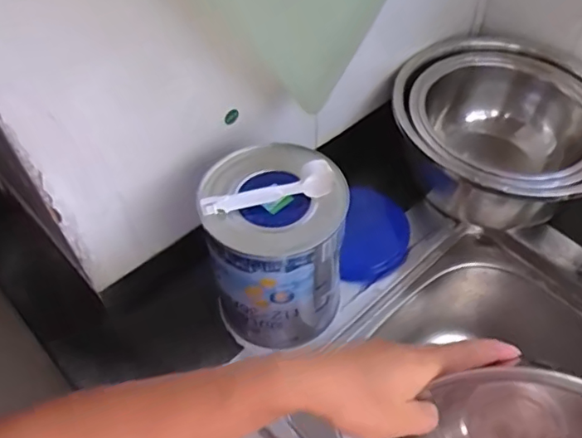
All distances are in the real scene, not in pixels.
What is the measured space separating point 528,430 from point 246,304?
27.3 centimetres

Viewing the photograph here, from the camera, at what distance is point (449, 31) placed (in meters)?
0.701

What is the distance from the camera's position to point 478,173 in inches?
23.03

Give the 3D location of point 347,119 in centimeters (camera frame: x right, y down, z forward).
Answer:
(6.8, -11.8, 65.3)

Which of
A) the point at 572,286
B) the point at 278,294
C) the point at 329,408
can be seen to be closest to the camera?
the point at 329,408

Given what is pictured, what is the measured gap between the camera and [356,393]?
0.327 metres

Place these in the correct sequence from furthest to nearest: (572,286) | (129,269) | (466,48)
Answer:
(466,48), (572,286), (129,269)

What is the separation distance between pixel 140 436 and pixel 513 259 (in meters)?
0.513

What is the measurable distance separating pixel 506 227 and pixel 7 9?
56.4 cm

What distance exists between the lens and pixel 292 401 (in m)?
0.328

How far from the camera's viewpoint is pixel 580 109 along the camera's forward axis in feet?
1.973

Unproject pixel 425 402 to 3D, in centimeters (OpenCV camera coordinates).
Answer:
(8.8, 12.0, 35.2)

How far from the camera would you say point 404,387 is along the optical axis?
33.6cm

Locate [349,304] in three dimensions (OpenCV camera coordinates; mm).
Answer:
(65, 95, 603)

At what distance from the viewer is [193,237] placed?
23.53 inches

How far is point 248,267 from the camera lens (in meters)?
0.439

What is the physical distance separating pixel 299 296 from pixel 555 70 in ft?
1.344

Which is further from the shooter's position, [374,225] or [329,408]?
[374,225]

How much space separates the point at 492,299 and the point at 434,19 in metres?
0.344

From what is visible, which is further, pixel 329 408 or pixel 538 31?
pixel 538 31

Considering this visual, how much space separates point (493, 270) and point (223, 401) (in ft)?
1.411

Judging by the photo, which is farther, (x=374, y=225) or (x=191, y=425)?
(x=374, y=225)

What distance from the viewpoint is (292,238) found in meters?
0.440
